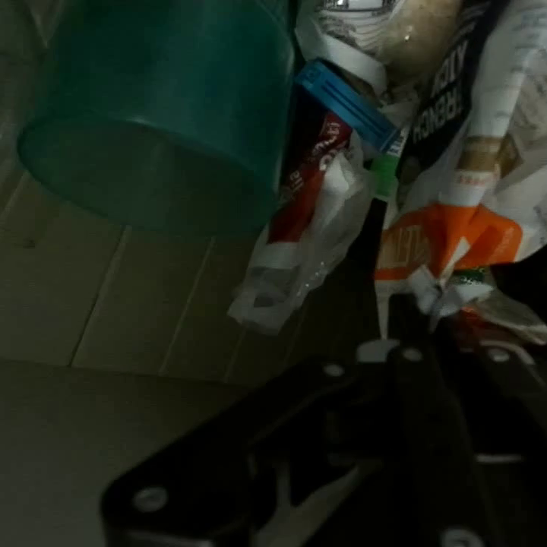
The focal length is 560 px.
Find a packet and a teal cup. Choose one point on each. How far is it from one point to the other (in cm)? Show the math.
Packet: pixel (545, 99), depth ~ 15.6 cm
Teal cup: pixel (150, 141), depth ~ 16.7 cm
Difference in the image plane ~ 11.4 cm
Depth difference = 16.7 - 15.6 = 1.1 cm
Distance = sqrt(difference in the image plane**2 + depth difference**2) = sqrt(11.4**2 + 1.1**2) = 11.5 cm
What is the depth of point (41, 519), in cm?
22.9
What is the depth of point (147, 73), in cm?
16.0
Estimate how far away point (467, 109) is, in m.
0.161
